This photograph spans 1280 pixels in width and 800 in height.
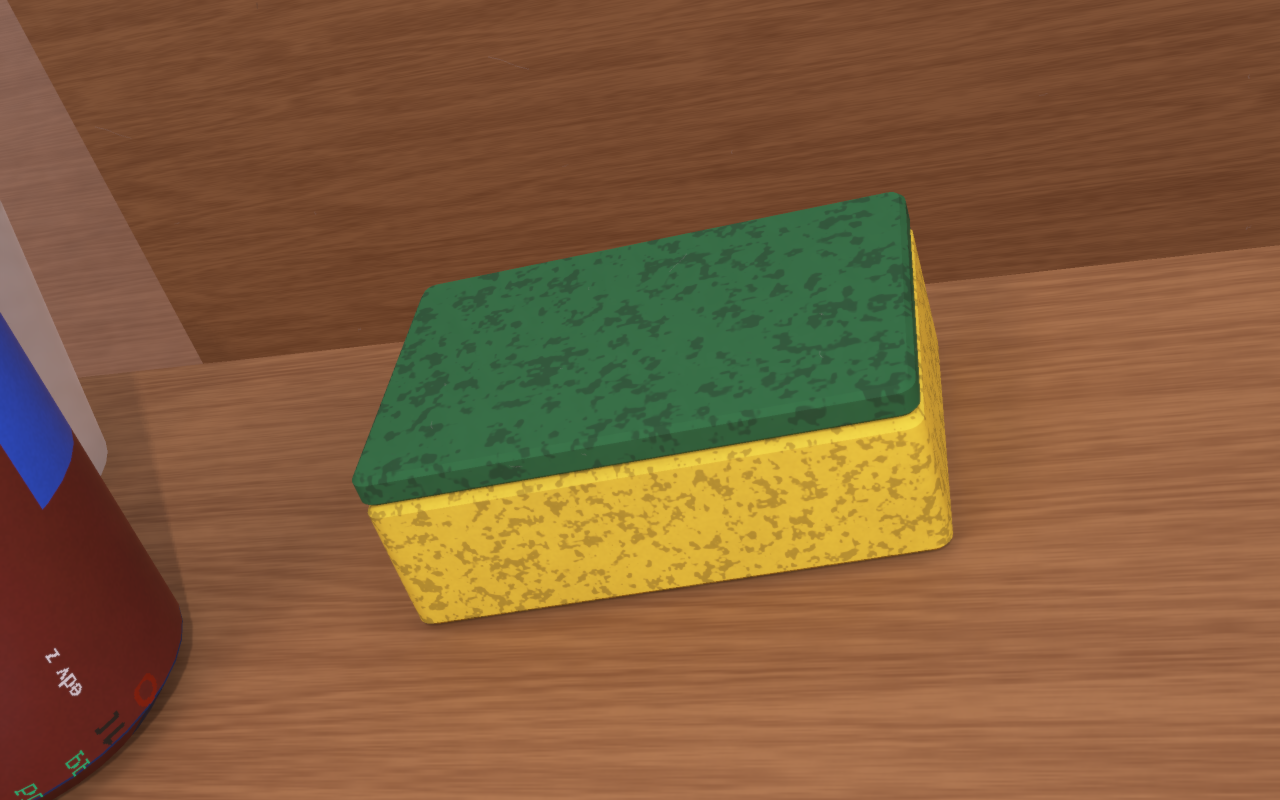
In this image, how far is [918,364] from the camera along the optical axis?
257 mm

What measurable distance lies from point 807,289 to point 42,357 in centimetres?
16.9

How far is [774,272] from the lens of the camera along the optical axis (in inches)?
11.12

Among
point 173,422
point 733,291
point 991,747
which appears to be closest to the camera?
point 991,747

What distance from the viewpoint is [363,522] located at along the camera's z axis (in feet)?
1.05

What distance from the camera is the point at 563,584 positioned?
0.28 meters

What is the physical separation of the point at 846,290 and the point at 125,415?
0.19 m

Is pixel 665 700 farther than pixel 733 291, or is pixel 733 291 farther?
pixel 733 291

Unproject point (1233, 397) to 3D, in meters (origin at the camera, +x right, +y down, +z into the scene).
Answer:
(0.100, 0.000, 0.275)

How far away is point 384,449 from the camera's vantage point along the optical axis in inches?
10.75

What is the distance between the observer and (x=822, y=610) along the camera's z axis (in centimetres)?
26.2

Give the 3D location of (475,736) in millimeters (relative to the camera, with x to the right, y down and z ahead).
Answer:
(-26, 54, 262)

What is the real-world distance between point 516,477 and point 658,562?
0.03 m

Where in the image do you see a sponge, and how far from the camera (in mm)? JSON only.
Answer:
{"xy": [665, 417], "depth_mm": 257}

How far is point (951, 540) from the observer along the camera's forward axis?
0.27 m

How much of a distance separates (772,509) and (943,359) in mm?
63

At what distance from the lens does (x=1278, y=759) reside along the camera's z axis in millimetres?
215

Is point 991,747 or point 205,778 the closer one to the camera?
point 991,747
